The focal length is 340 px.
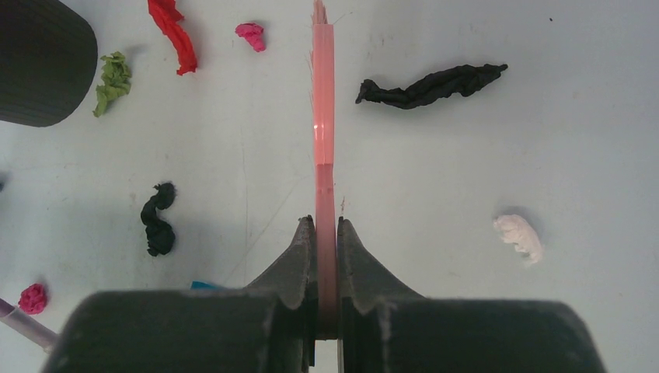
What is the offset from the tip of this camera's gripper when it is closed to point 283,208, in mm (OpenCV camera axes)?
(-52, 7, 220)

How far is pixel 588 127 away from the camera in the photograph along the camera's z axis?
0.295m

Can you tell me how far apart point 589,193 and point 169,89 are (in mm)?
482

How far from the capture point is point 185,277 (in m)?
0.395

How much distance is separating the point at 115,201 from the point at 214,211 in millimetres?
155

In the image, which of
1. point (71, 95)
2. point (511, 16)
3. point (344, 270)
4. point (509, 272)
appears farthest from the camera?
point (71, 95)

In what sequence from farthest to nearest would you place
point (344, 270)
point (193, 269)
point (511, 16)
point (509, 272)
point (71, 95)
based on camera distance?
point (71, 95) → point (193, 269) → point (511, 16) → point (509, 272) → point (344, 270)

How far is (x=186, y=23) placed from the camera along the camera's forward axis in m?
0.444

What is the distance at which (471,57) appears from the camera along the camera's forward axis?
332 millimetres

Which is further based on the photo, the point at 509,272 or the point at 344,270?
the point at 509,272

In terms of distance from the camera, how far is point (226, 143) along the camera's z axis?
0.402 metres

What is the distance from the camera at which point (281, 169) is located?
376 mm

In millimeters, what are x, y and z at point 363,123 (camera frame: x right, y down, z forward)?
(33, -67, 356)

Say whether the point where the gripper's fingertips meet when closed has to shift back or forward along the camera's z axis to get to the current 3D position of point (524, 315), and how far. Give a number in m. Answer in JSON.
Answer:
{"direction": "back", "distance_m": 0.116}

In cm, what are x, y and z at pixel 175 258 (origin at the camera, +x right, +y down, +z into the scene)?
(-18.9, 8.6, 40.2)

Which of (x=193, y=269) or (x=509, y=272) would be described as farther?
(x=193, y=269)

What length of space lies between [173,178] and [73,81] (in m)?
0.216

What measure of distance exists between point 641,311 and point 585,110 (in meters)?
0.173

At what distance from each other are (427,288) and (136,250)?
0.353 meters

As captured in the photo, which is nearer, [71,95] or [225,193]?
[225,193]

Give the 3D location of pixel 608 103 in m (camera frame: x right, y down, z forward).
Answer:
(0.245, -0.073, 0.293)

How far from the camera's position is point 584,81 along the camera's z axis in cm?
30.1

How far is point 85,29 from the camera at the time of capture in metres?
0.479

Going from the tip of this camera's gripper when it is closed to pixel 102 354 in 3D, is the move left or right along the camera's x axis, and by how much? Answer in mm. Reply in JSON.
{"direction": "left", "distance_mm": 19}

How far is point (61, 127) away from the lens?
488 millimetres

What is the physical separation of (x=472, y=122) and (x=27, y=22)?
1.724ft

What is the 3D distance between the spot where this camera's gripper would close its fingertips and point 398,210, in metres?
0.197
